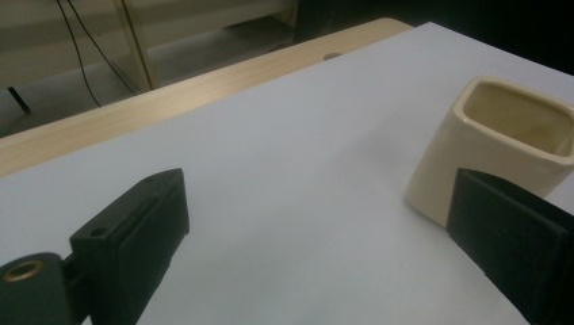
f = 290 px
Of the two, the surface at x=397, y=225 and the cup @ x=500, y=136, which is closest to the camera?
The cup @ x=500, y=136 is closest.
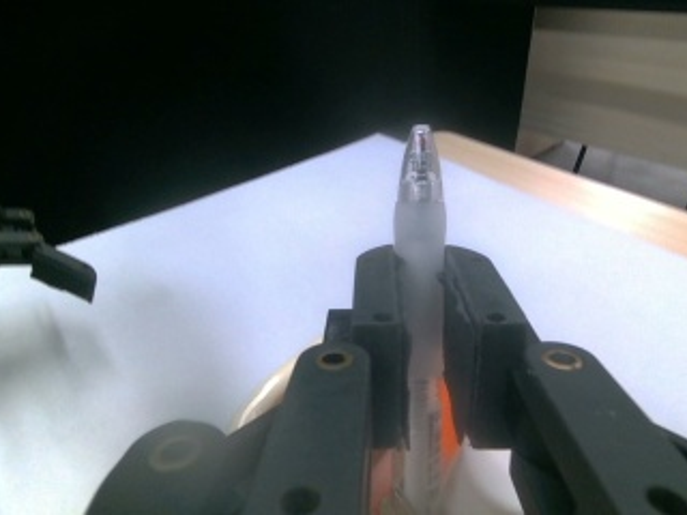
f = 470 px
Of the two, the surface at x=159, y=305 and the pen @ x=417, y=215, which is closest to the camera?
The pen @ x=417, y=215 is closest.
